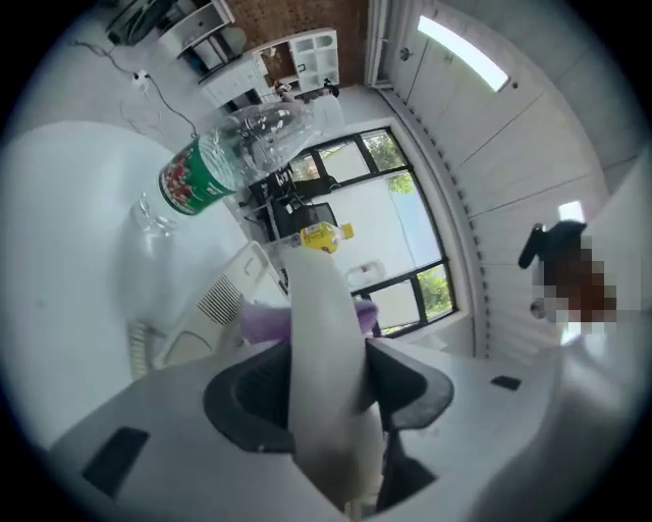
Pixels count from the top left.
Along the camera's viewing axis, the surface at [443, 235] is 85.1 inches out.
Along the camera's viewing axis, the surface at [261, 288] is 9.1 inches out.
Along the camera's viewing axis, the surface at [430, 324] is 87.2 inches out.
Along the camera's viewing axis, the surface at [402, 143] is 85.4 inches out.
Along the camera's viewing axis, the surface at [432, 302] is 91.0 inches out.
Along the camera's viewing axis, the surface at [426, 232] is 91.5 inches out.
